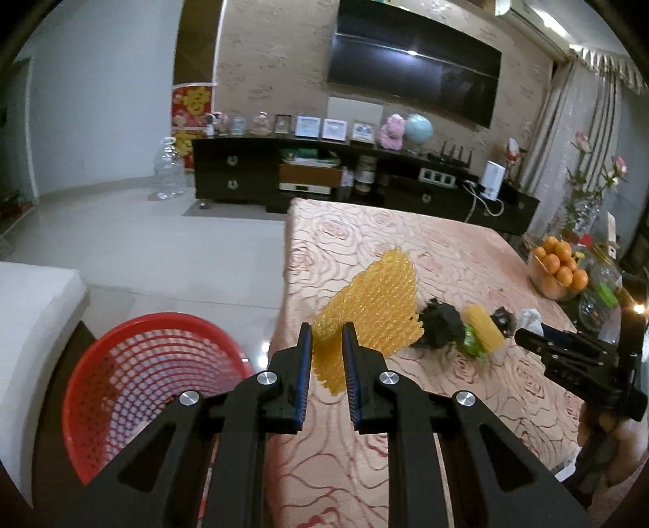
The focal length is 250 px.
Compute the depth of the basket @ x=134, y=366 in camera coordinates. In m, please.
0.21 metres
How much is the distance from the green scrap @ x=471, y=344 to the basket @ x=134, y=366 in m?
0.43 metres
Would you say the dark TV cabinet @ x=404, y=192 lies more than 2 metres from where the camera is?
no
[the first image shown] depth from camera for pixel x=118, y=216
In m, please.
1.23 metres
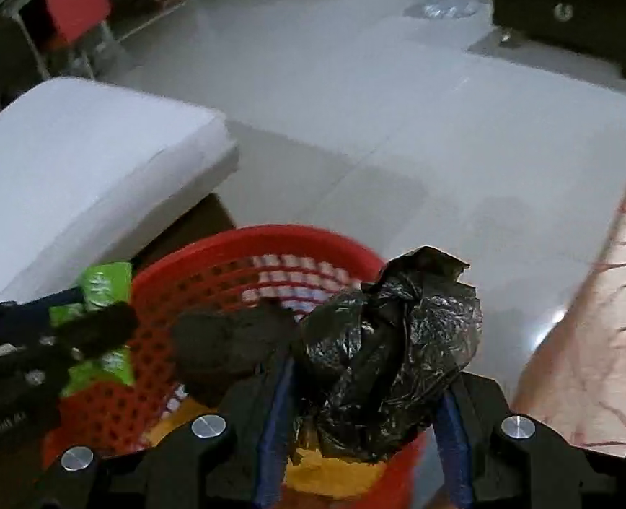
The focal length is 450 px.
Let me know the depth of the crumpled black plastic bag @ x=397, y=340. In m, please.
0.10 metres
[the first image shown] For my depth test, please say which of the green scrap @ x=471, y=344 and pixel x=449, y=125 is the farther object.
pixel x=449, y=125
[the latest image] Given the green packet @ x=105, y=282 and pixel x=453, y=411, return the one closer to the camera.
pixel x=453, y=411
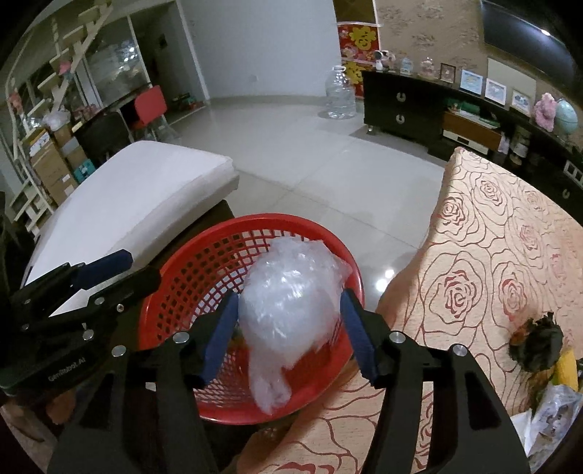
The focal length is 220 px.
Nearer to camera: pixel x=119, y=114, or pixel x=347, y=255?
pixel x=347, y=255
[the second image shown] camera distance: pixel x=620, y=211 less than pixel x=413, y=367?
no
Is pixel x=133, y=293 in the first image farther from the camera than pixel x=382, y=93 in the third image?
no
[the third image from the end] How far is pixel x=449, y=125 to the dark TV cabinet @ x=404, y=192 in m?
0.81 metres
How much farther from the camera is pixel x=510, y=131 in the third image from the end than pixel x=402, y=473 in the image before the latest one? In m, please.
1.30 metres
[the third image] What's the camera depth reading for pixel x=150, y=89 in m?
1.47 metres
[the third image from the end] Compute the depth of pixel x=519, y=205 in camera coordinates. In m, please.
1.33 metres
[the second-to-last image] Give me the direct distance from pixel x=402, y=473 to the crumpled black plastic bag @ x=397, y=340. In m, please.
0.07 metres
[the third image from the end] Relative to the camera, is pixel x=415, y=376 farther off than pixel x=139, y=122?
no
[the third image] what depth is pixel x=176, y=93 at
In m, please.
3.20 metres
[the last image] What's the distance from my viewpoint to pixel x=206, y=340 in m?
0.08 metres
